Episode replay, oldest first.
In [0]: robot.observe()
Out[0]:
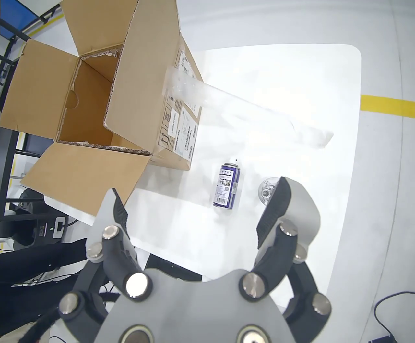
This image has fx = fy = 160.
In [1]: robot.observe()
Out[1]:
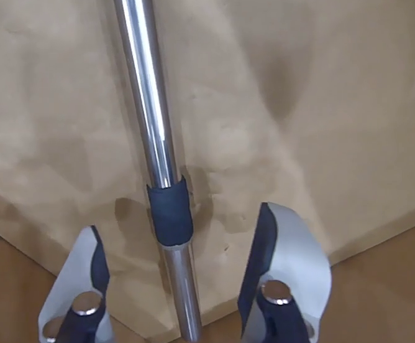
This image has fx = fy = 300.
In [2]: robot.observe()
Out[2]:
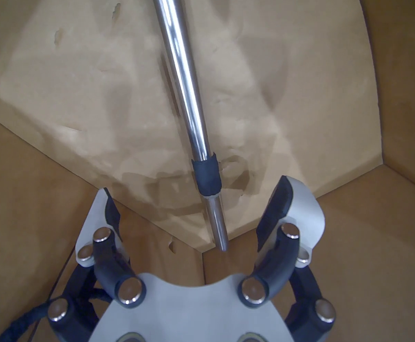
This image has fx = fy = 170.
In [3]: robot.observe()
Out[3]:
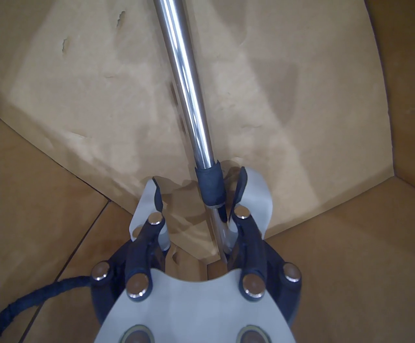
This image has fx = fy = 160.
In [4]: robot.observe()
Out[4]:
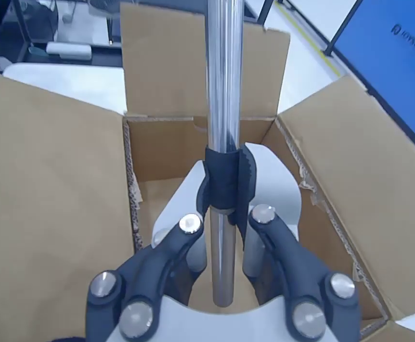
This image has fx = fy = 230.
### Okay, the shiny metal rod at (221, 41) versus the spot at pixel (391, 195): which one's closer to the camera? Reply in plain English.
The shiny metal rod at (221, 41) is the nearer one.

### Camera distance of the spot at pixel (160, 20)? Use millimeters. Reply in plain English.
That's 259 millimetres.

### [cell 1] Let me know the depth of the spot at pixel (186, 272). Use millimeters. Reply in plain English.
161 millimetres, roughly.

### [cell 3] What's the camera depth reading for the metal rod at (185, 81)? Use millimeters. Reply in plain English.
Close to 82 millimetres.

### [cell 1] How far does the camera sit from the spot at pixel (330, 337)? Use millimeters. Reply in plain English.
About 170 millimetres from the camera.

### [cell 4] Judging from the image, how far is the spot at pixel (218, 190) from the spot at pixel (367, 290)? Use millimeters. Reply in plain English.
Close to 238 millimetres.

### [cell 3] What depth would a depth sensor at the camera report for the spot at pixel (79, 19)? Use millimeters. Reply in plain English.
About 69 millimetres from the camera.

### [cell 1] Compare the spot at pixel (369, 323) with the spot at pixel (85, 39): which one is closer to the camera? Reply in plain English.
Looks like the spot at pixel (85, 39).

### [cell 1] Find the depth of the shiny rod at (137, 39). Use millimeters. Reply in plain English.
Maybe 106 millimetres.

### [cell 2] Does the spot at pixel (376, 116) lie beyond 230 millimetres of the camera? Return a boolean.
false

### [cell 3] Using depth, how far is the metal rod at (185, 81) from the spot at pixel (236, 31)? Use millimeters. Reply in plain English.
That's roughly 37 millimetres.

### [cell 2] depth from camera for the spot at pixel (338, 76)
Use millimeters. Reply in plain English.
That's 103 millimetres.

